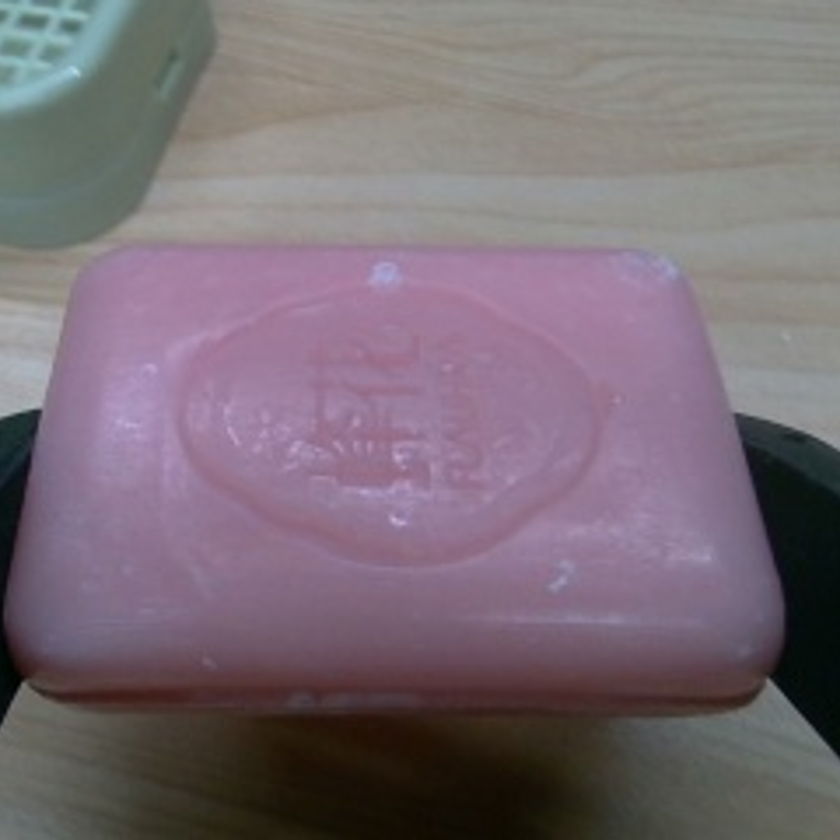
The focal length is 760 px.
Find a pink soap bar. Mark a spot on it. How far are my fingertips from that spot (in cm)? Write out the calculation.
Where the fingertips would meet: pixel (373, 463), depth ≈ 11.2 cm
Pink soap bar: pixel (390, 491), depth ≈ 7.5 cm
Forward = object depth - fingertip depth = 7.5 - 11.2 = -3.7 cm
Right of the fingertips ≈ -0.1 cm
Down from the fingertips ≈ 0.1 cm
Straight-line distance = √(forward² + right² + down²) = √((-3.7)² + (-0.1)² + 0.1²) = 3.7 cm
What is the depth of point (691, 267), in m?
0.15
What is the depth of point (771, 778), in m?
0.11
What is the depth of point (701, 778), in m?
0.11
